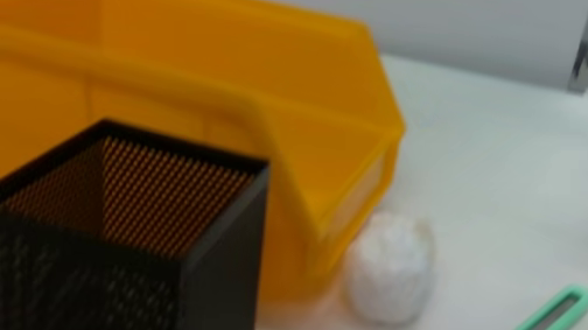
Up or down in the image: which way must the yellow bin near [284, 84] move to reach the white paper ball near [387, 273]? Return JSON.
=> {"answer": "down"}
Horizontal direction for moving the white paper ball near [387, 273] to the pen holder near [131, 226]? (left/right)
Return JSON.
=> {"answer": "left"}
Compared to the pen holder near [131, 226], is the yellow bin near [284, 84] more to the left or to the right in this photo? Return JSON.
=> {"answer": "right"}
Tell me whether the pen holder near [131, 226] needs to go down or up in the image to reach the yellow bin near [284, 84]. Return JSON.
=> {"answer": "up"}
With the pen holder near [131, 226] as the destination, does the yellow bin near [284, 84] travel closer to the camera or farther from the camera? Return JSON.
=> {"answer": "closer"}
